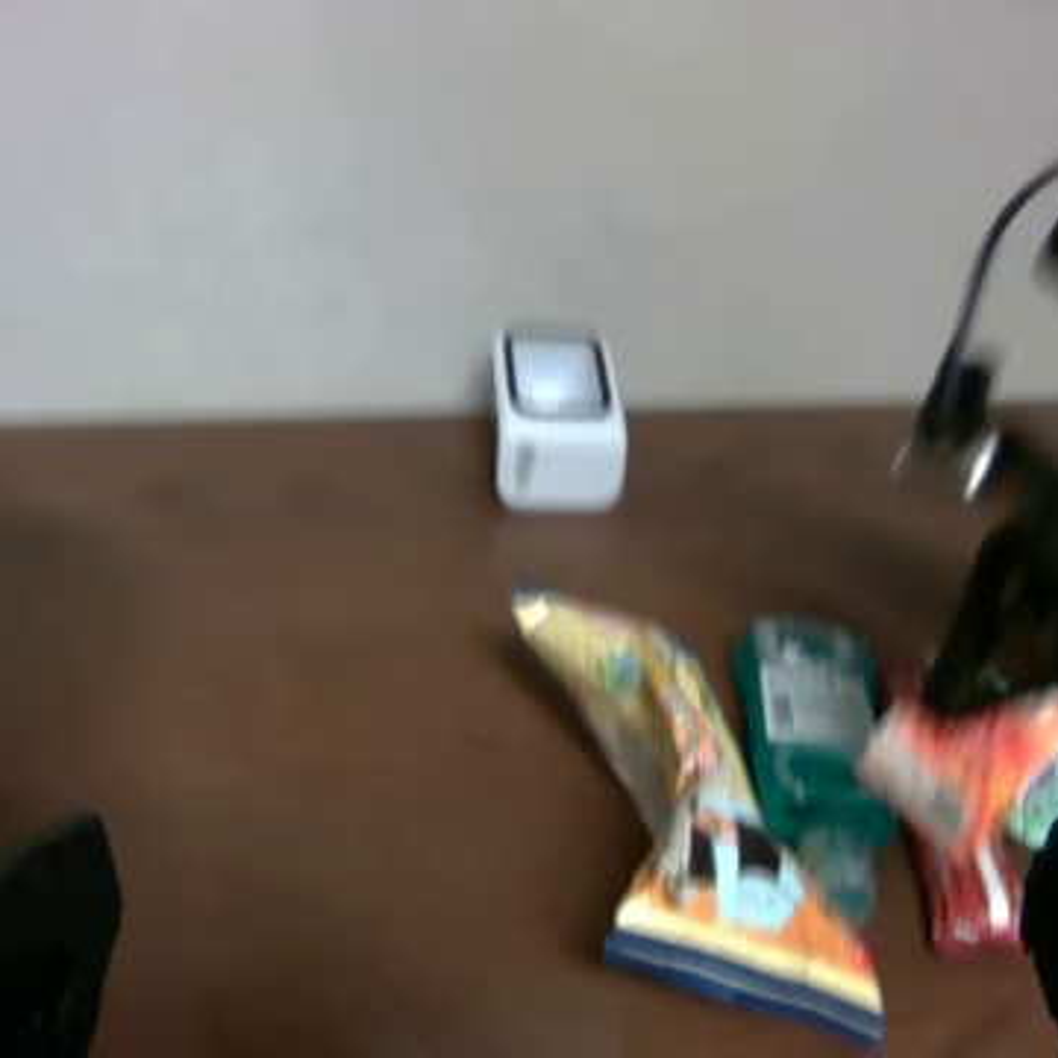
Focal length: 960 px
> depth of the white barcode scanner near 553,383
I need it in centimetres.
66.8cm from the camera.
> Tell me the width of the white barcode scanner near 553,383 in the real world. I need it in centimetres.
It measures about 8.6cm.
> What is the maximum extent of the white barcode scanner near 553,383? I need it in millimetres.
Around 134mm long.
